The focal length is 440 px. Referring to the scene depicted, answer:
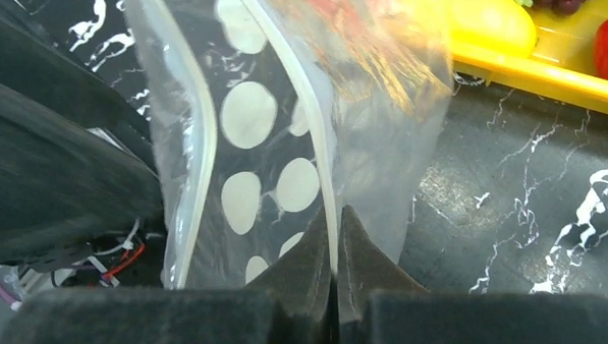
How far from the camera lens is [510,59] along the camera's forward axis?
0.985 ft

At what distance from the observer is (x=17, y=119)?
0.087 meters

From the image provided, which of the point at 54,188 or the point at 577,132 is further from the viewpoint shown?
the point at 577,132

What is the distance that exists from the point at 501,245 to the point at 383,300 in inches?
13.50

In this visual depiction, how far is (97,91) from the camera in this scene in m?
0.176

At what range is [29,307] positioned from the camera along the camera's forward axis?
36 mm

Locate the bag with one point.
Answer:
(265,62)

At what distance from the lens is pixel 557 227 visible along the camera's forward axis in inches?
13.14

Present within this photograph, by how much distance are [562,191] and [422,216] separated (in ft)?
0.374

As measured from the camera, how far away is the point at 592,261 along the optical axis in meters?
0.325

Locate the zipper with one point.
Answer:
(314, 128)

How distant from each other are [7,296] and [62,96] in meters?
0.318

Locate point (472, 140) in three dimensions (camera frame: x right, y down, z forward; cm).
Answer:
(14.0, -2.6, 35.6)

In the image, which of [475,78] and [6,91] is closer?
[6,91]

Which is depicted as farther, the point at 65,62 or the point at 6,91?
the point at 65,62

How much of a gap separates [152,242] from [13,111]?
12.45 inches

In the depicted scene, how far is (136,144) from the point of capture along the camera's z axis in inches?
16.37

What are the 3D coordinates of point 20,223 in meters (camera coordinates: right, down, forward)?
(-0.056, 0.010, 0.092)

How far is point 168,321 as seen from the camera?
0.034 meters
